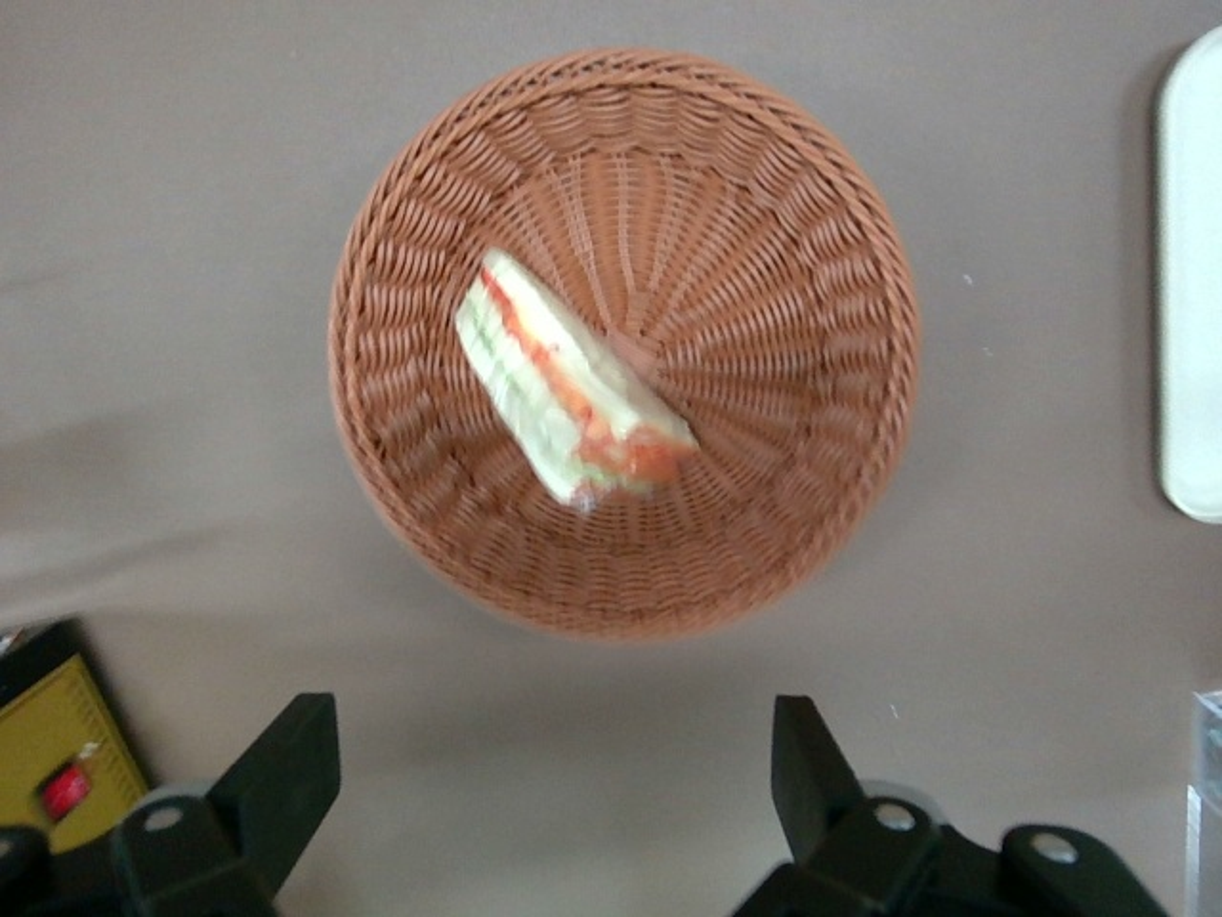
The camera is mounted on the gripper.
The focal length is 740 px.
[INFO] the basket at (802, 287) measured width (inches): 11.3
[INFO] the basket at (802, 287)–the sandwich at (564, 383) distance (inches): 6.2
